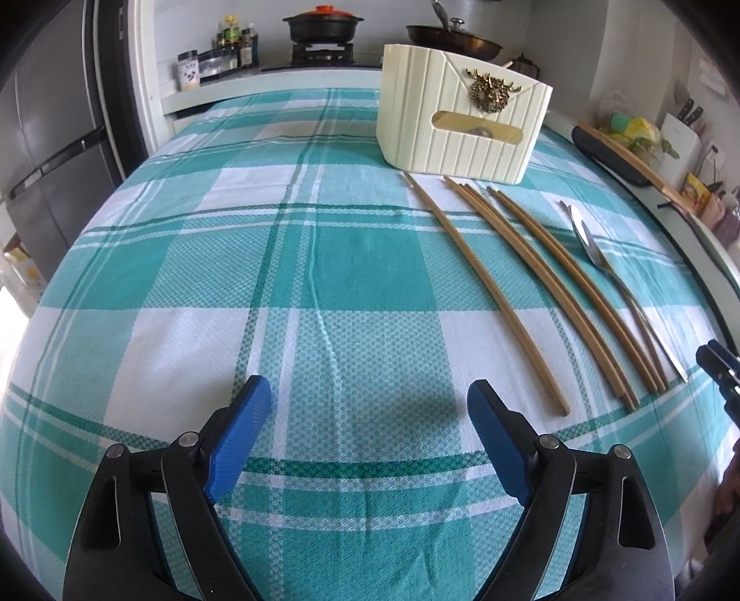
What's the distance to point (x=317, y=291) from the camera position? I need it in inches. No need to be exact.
6 inches
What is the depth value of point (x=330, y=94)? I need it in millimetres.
480 millimetres
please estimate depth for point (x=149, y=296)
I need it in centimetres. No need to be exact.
14 centimetres
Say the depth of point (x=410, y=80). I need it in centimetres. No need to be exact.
18 centimetres
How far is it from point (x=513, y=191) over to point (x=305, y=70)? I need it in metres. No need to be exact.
0.56 metres
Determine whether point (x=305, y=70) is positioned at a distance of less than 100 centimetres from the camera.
yep
